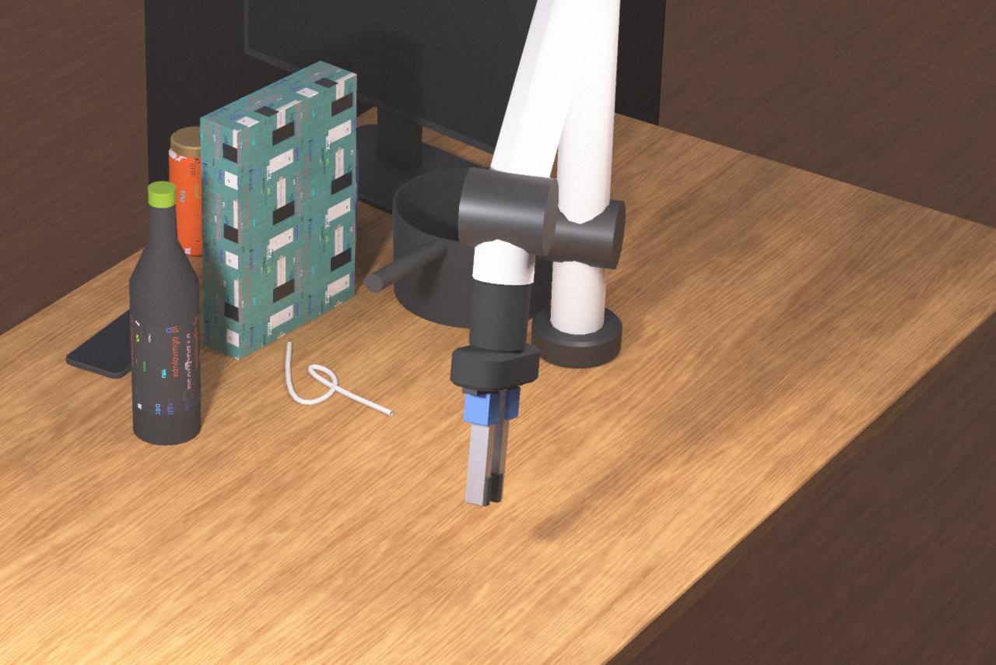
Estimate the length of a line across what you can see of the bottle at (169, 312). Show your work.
Real size ~ 7.4 cm
Edges: (130, 314), (199, 312)
Size in pixels = sqrt((199 - 130)**2 + (314 - 312)**2) = 69 px
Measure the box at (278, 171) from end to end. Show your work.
Real size ~ 30.6 cm
Edges: (278, 81), (278, 338)
Size in pixels = 338 - 81 = 257 px
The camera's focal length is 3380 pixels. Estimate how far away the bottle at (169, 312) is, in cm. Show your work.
Depth = focal length * real size / size in pixels = 3380 * 7.4 / 69 = 362.5 cm
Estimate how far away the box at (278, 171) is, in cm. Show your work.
Depth = focal length * real size / size in pixels = 3380 * 30.6 / 257 = 402.4 cm
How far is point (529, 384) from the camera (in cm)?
388.2
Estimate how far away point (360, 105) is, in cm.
547.3
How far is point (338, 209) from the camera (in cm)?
396.6
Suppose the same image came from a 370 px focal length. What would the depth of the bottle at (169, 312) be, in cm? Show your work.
Depth = focal length * real size / size in pixels = 370 * 7.4 / 69 = 39.7 cm
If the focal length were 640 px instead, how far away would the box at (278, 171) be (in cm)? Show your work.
Depth = focal length * real size / size in pixels = 640 * 30.6 / 257 = 76.2 cm
